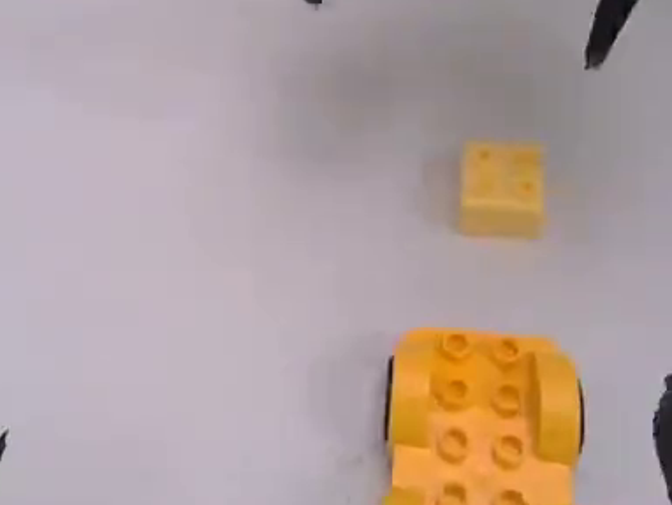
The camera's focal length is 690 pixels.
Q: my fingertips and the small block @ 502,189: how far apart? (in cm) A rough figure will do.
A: ~19cm
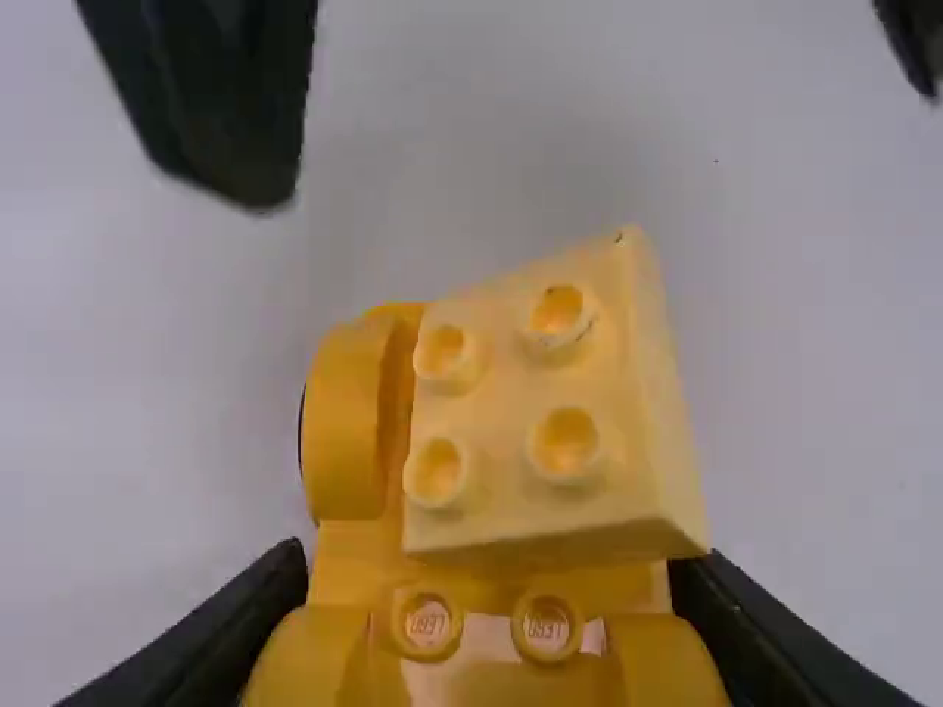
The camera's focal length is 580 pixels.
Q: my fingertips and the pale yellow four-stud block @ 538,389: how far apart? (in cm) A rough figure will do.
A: ~4cm
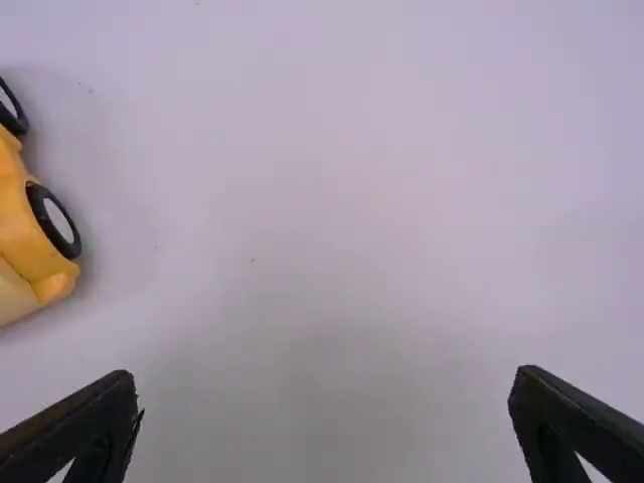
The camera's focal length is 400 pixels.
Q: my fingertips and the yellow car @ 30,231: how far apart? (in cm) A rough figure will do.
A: ~10cm
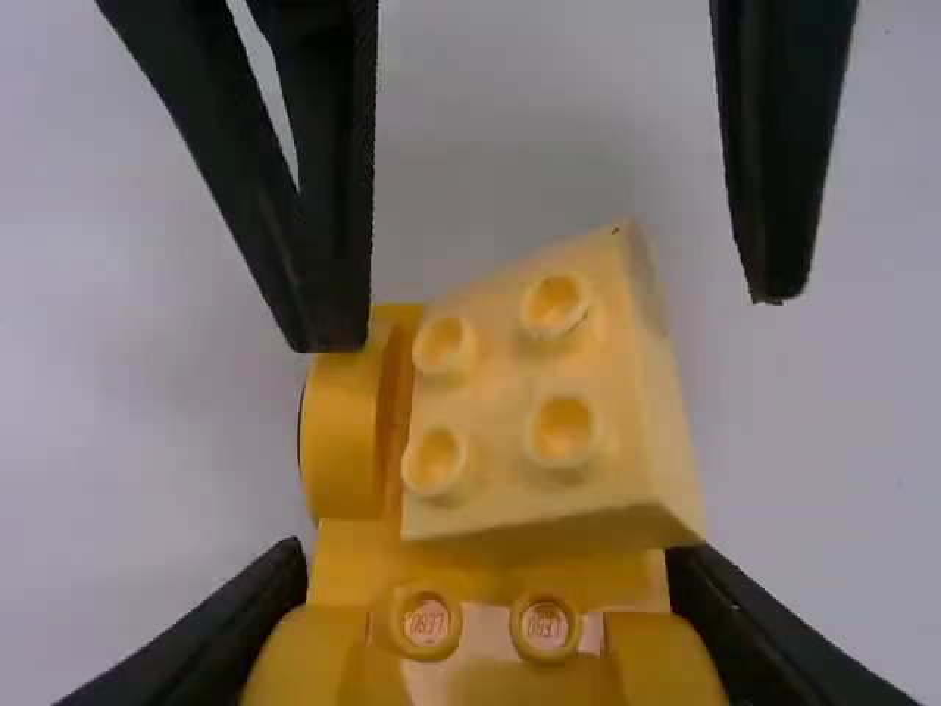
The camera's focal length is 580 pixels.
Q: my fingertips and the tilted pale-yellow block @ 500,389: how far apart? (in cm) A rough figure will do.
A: ~4cm
